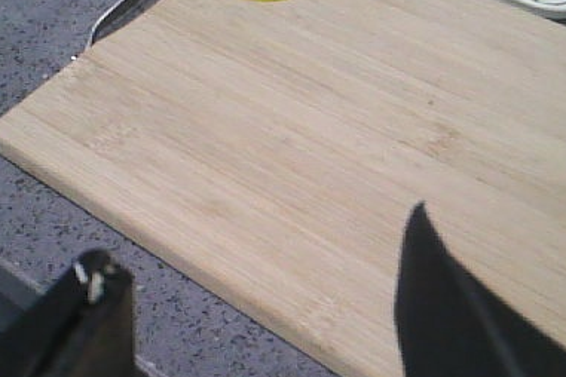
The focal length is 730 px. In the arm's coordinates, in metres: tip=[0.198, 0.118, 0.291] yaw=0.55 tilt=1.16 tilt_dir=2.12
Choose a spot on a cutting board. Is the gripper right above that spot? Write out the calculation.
Cutting board: at (265, 143)
Spot straight below the gripper: below the image
Error right in the image ≈ 0.003 m
Error up in the image ≈ 0.177 m
Image right, in the arm's axes = (cos(yaw), sin(yaw)) = (cos(0.55), sin(0.55)) = (0.853, 0.523)
Image up, in the arm's axes = (-sin(yaw), cos(yaw)) = (-0.523, 0.853)
Move = error right * image right + error up * image up = 0.003 * (0.853, 0.523) + 0.177 * (-0.523, 0.853) = (-0.090, 0.153) m
Target = tip + move = (0.198, 0.118) + (-0.090, 0.153) = (0.108, 0.271) m
Length of the move = sqrt((-0.090)^2 + 0.153^2) = 0.178 m
Lined up (within 0.02 m)? 0.178 >= 0.02, so no
